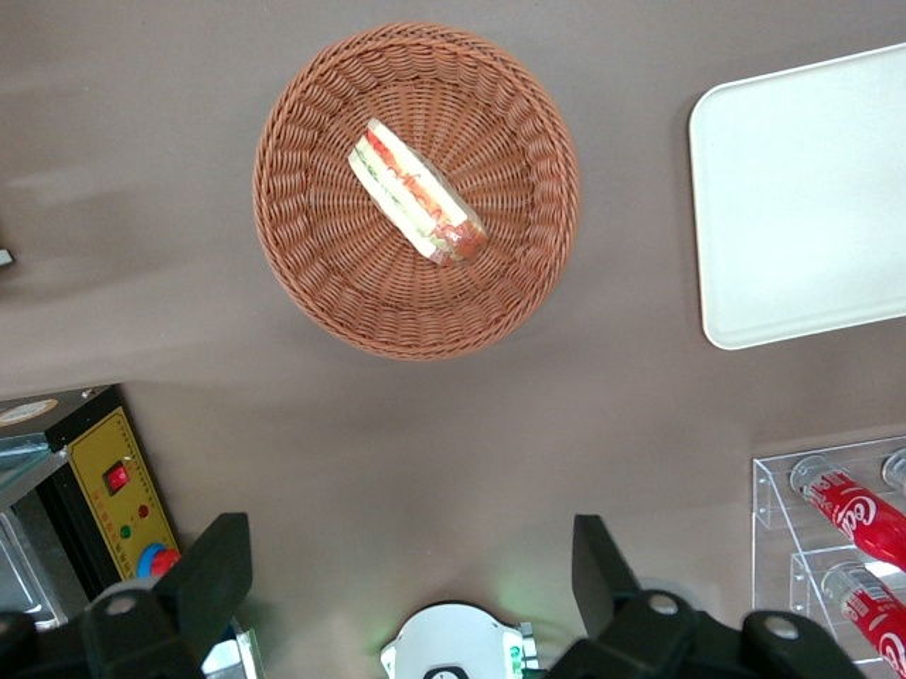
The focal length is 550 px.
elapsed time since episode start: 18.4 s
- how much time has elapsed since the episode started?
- 18.4 s have elapsed since the episode started.
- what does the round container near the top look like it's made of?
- It looks like woven wicker or rattan in a reddish-brown colour.
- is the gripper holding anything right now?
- No, the black fingers are open and nothing is visibly held between them.
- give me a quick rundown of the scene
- The view looks down on a grey-brown surface with a wrapped sandwich in a round woven basket and a pale rectangular tray to the right. At the lower left is a black machine with a yellow control panel, and at the lower right a clear rack holds bottles with red Coca-Cola style labels. Black gripper fingers and a white rounded device show along the bottom edge.
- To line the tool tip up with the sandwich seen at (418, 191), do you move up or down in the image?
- Up.
